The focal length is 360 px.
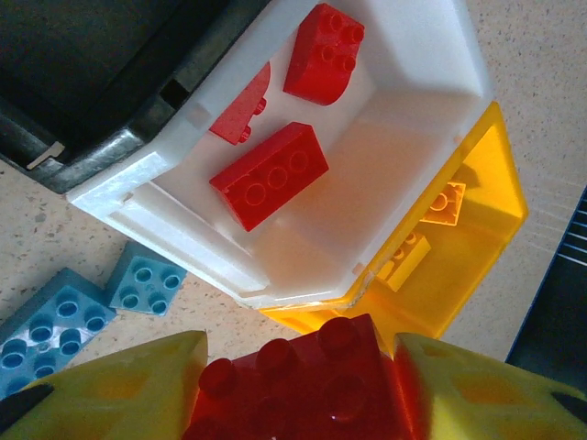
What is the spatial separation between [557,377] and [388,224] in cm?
57.5

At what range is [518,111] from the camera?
0.35 m

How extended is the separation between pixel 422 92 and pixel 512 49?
0.561ft

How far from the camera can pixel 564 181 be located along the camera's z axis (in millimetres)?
471

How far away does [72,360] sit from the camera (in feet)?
0.66

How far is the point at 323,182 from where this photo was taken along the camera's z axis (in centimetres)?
23.1

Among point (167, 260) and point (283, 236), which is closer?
point (167, 260)

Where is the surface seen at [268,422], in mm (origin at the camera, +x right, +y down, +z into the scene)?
(-5, 40, 69)

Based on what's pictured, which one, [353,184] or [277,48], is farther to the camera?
[353,184]

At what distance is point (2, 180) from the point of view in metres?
0.16

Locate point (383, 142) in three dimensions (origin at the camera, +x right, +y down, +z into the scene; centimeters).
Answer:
(5.5, -4.7, 21.8)

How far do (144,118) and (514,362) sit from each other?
2.323 ft

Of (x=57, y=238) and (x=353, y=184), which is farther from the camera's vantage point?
(x=353, y=184)

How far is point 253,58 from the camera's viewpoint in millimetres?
120

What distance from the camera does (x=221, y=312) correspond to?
0.808ft

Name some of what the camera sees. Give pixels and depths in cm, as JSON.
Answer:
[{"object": "white bin", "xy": [138, 179], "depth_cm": 12.7}, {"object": "yellow-orange bin", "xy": [481, 230], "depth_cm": 27.8}, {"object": "black bin", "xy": [93, 55], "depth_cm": 15.6}, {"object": "red lego", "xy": [307, 390], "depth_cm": 7.3}]

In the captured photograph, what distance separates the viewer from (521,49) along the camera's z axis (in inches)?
12.74

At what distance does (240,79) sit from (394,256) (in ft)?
0.66
